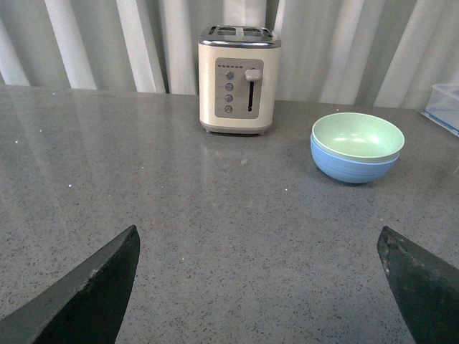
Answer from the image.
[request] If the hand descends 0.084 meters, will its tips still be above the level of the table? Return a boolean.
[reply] True.
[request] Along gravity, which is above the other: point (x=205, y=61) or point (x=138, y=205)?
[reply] Point (x=205, y=61).
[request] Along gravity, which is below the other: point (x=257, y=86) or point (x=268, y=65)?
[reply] Point (x=257, y=86).
